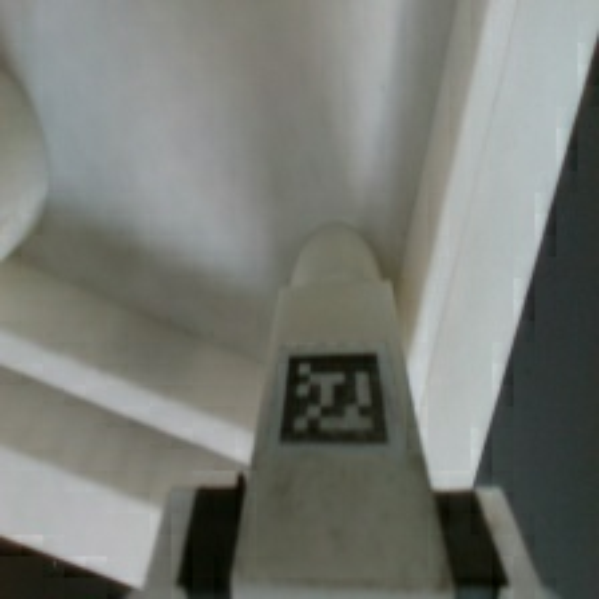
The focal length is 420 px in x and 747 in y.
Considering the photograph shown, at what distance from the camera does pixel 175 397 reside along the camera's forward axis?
0.130m

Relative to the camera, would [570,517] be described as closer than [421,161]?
No

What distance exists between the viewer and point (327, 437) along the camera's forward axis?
0.074 meters

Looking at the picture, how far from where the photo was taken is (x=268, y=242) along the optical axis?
143 mm

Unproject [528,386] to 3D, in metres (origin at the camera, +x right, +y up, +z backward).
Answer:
(0.082, -0.019, -0.155)

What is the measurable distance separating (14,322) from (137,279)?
0.119 feet

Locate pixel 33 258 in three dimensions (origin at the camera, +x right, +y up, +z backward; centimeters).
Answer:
(-9.3, 0.7, -14.6)

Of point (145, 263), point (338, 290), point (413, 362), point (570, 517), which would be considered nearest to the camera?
point (338, 290)

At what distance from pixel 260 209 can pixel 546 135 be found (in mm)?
83

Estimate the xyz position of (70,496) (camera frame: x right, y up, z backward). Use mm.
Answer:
(-74, -36, -135)

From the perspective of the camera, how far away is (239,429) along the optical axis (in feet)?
0.430

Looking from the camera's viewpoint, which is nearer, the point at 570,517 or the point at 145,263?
the point at 145,263

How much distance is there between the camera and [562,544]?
6.70 inches

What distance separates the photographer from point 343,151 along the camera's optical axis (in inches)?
5.35

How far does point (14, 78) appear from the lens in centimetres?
13.3

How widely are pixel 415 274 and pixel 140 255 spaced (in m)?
0.091

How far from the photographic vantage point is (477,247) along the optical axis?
0.114 meters

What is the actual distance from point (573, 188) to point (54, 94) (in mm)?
169

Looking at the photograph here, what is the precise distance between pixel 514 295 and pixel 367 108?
0.174 ft

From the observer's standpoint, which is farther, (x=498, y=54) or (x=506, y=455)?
(x=506, y=455)

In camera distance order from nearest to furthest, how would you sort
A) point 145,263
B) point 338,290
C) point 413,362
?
1. point 338,290
2. point 413,362
3. point 145,263

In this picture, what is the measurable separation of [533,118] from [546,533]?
0.108 m

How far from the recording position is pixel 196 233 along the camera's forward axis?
0.143 metres
